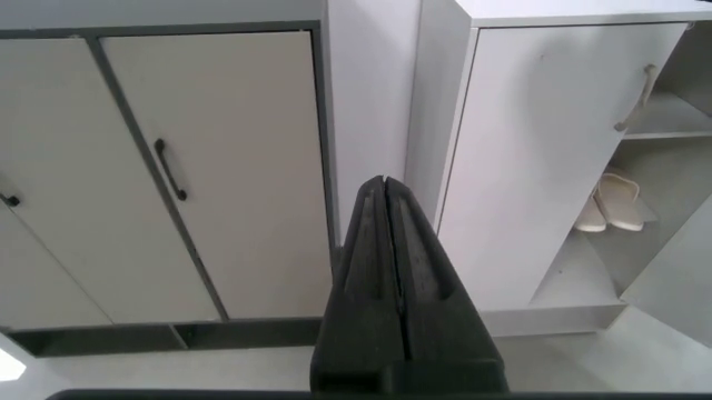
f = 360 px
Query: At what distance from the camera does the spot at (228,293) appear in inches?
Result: 28.4 inches
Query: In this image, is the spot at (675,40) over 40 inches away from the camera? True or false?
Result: False
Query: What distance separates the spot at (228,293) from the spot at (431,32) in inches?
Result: 23.6 inches
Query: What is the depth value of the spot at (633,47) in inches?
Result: 16.6 inches
